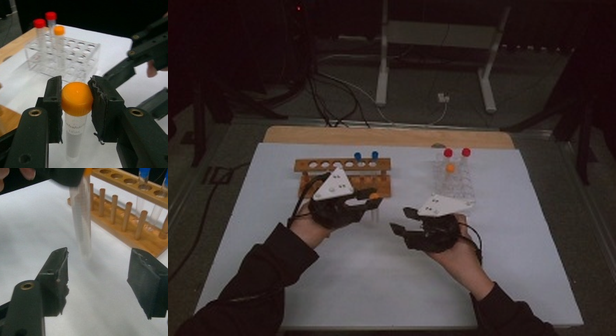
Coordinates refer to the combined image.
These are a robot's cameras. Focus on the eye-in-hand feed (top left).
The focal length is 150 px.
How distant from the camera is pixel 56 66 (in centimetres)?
34.2

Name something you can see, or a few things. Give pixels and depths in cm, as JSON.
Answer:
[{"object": "orange-capped tube", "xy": [75, 119], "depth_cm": 10.1}]

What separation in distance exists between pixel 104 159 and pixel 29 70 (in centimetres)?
26.8

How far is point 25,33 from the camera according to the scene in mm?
567

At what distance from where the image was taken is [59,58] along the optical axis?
32.0cm

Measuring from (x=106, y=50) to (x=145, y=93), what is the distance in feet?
0.591

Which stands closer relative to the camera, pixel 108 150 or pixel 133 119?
pixel 133 119

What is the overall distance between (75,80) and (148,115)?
0.285m

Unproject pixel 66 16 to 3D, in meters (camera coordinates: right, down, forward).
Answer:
(-0.146, -0.546, 1.213)

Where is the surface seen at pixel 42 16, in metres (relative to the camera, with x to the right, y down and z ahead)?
(-0.405, -0.658, 1.428)

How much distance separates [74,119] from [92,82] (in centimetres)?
2.7

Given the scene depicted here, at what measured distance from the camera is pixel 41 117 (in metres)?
0.065

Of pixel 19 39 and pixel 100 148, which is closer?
pixel 100 148

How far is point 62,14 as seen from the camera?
1233mm

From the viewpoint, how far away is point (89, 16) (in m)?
1.059

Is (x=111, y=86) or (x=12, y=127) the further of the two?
(x=12, y=127)

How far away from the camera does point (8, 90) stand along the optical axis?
12.58 inches

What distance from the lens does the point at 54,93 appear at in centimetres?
8.3
